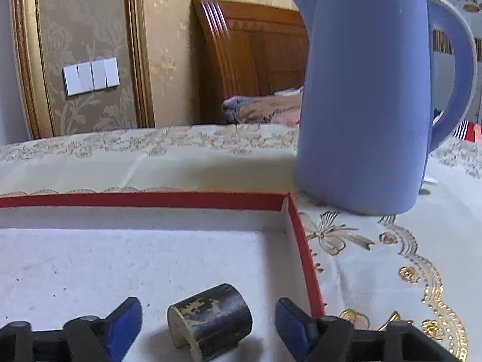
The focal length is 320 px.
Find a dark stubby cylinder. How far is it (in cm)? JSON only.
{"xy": [211, 327], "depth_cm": 14.7}
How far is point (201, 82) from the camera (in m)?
1.142
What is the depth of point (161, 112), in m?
1.087
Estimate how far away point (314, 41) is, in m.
0.267
